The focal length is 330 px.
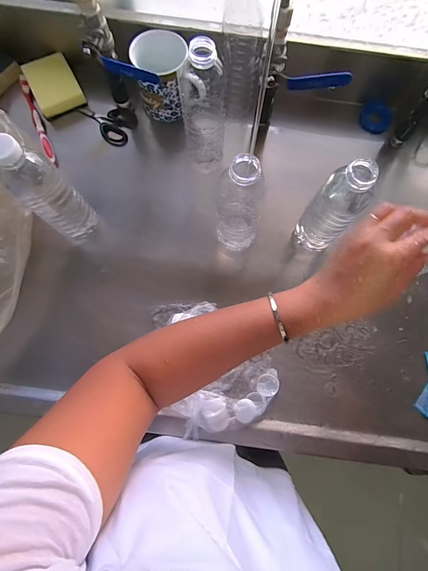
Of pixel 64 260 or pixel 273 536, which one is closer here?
pixel 273 536

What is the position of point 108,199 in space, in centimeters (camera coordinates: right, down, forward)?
(-17.9, -14.6, 56.6)

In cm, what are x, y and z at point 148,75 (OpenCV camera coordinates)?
(-9.1, -29.4, 46.2)

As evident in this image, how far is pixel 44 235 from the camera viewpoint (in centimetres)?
52.3

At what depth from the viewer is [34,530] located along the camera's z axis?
0.603ft

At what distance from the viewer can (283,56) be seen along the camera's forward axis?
1.455ft

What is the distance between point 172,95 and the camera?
53.1 centimetres

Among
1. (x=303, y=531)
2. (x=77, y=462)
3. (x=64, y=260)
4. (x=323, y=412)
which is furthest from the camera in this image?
(x=64, y=260)

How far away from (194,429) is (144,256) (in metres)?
0.280

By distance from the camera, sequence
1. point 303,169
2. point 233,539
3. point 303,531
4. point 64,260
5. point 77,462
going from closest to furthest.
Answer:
point 77,462 < point 233,539 < point 303,531 < point 64,260 < point 303,169

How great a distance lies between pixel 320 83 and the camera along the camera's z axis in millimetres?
432

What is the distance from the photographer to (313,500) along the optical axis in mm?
1018

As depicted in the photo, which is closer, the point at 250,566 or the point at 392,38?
the point at 250,566

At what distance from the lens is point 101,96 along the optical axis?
0.613 meters

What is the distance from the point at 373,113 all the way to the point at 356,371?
456mm

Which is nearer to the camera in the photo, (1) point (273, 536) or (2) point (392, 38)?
(1) point (273, 536)

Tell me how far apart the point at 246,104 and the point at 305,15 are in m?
0.173

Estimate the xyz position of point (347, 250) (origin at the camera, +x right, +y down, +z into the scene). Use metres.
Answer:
(0.129, -0.034, 0.313)

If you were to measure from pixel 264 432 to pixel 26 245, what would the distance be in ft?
1.488

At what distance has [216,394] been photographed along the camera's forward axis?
0.469m

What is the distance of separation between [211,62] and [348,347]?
1.418 feet

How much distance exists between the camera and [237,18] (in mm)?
441

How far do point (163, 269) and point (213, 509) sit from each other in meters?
0.361
